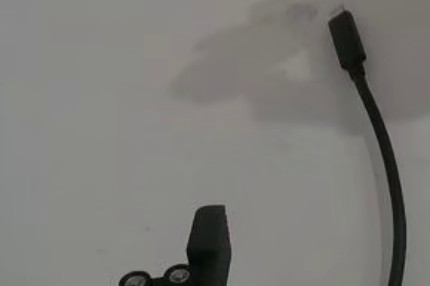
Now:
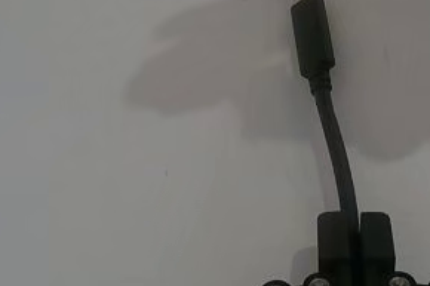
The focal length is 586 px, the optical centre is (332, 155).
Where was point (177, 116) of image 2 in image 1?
[210, 100]
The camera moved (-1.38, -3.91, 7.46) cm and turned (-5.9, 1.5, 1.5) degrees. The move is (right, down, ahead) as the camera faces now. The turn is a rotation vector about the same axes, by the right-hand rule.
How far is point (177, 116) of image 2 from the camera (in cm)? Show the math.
Match in image 1: (210, 100)
Lens distortion: small
Without the rotation = (210, 100) rotated by (5.9, -1.5, -1.5) degrees = (190, 41)
Shift in y = 41 - 116 = -75 px
Pixels from centre = 41 - 155 = -114 px
Depth = (focal length * move down - pixels from centre * move ahead) / shift = (586 * (-3.91) - (-114) * 7.46) / (-75) = (-2291.26 - (-850.44)) / (-75) = -1440.82 / (-75) = 19.2 cm
